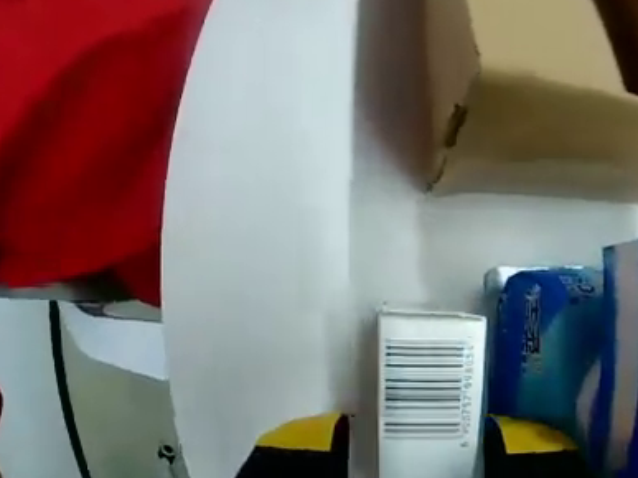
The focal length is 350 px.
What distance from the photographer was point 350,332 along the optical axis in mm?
148

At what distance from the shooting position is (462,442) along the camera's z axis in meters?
0.078

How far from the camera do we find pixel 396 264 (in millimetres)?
149

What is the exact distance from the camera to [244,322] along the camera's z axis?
0.519 ft

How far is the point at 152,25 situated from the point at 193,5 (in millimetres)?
37

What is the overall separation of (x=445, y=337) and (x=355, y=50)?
15.6 cm

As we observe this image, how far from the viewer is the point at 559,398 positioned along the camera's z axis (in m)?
0.078

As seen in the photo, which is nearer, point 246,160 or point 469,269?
point 469,269

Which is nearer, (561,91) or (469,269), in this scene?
(561,91)

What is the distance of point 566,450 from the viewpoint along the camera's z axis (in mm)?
63

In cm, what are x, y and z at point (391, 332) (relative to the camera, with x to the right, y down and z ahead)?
(1.9, 2.4, 8.7)

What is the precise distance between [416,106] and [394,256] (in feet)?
0.248

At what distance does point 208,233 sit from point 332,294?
0.228 ft

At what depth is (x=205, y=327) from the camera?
0.162m

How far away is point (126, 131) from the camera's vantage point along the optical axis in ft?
0.695

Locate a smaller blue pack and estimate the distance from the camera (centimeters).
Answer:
(543, 350), 9.0 centimeters

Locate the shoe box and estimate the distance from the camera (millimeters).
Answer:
(574, 45), 143 millimeters

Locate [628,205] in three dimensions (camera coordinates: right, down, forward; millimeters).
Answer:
(161, -22, 129)

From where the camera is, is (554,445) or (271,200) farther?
(271,200)
